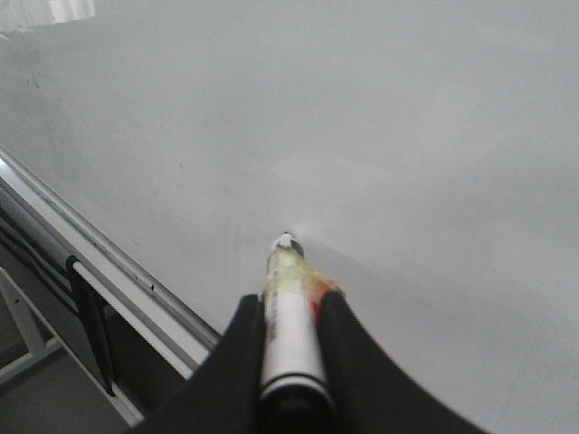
1. How far does the camera sit from the spot at (499, 58)?
The spot at (499, 58) sits about 12 cm away.
2. Report the depth value at the spot at (343, 237).
Its depth is about 19 cm.
3. Checking: how far is the spot at (418, 211) from my camera right now?
16 cm, roughly.
4. Can you estimate how far the spot at (71, 322) is from the spot at (343, 237)?
approx 58 cm
5. how much farther is the spot at (399, 183) compared to the spot at (547, 50)
By about 5 cm.
6. Can you measure the spot at (58, 200) to the spot at (499, 58)?
roughly 43 cm
